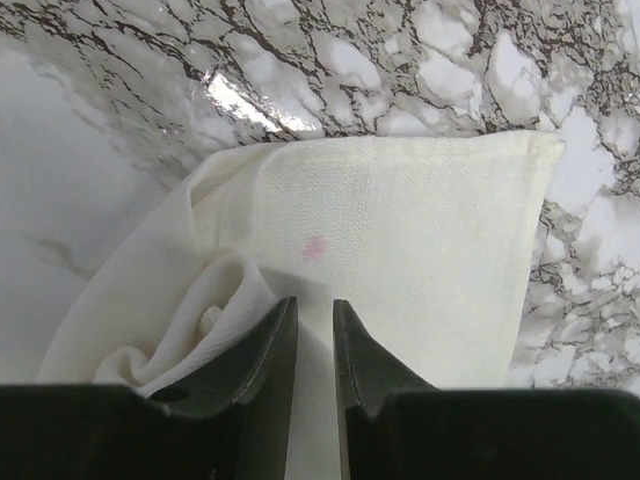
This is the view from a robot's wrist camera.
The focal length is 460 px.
please estimate depth for the point at (246, 361)
Use metres.
about 0.093 metres
Tell me how far into the scene the point at (493, 150) sits, measured from the camera. Use metres.
about 0.179 metres
Which of the point at (501, 275) and the point at (86, 24) is at the greater distance from the camera?
the point at (501, 275)
closer one? the point at (628, 336) / the point at (619, 50)
the point at (619, 50)
distance from camera to the point at (492, 339)? Use metres.
about 0.226 metres
Can you estimate how far the point at (86, 24) is from the point at (619, 50)? Use metres.
about 0.210 metres
